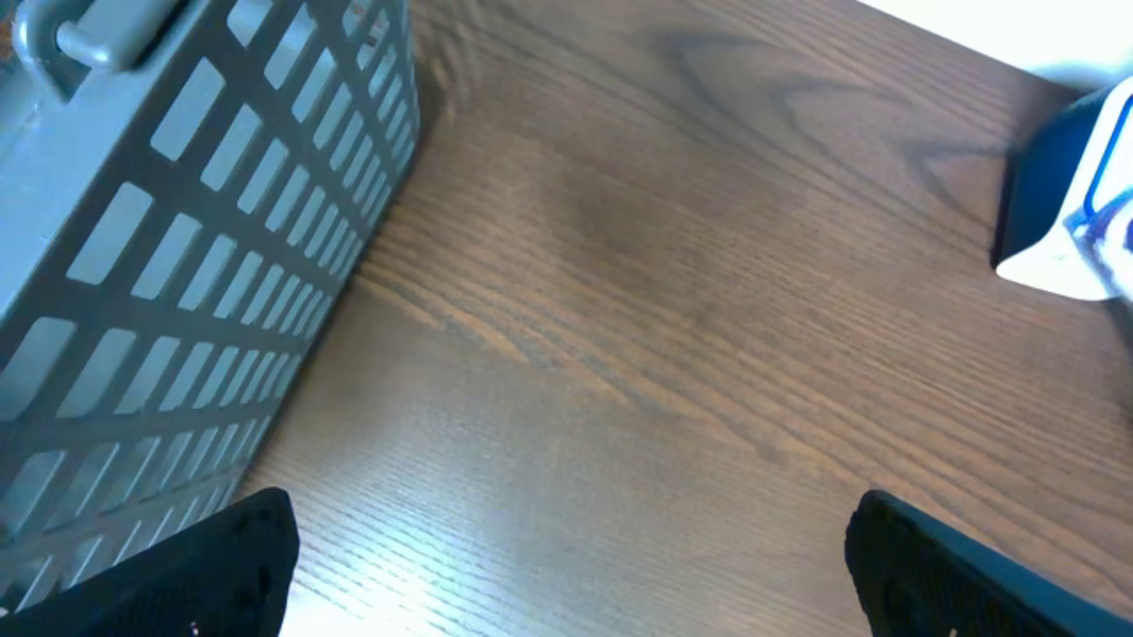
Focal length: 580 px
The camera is 38.0 centimeters above the table.
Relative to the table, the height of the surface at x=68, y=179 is 25.5 centimeters.
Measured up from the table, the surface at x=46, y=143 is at 25.6 centimeters.
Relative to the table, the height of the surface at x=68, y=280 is 24.3 centimeters.
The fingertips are 28.1 centimeters off the table.
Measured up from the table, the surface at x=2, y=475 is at 22.7 centimeters.
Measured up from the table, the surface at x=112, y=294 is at 22.6 centimeters.
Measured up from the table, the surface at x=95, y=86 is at 25.6 centimeters.
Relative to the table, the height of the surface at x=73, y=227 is 25.1 centimeters.
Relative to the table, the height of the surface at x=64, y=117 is 25.6 centimeters.
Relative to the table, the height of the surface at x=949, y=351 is 0.0 centimeters.
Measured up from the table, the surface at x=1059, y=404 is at 0.0 centimeters.
